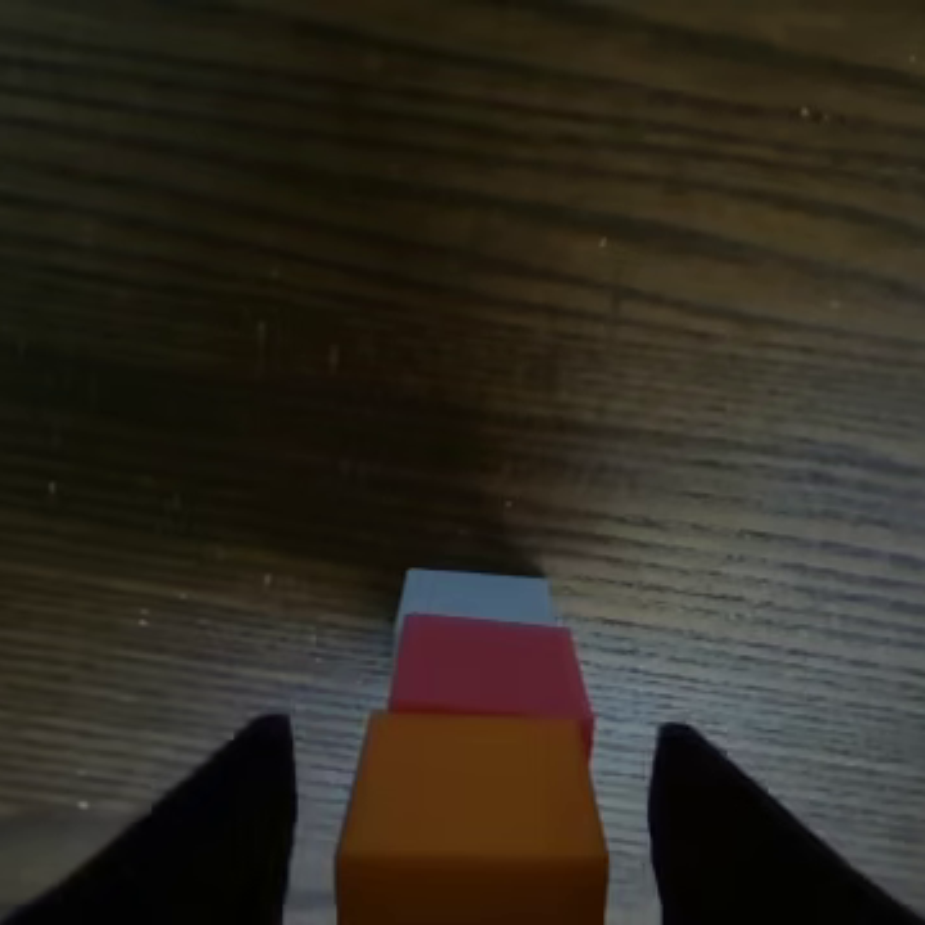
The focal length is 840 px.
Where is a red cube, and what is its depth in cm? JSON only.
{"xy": [476, 666], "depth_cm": 10.8}
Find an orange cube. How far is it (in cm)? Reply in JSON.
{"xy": [471, 849], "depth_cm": 7.4}
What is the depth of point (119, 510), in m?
0.15
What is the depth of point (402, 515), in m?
0.15
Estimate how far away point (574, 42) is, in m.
0.13
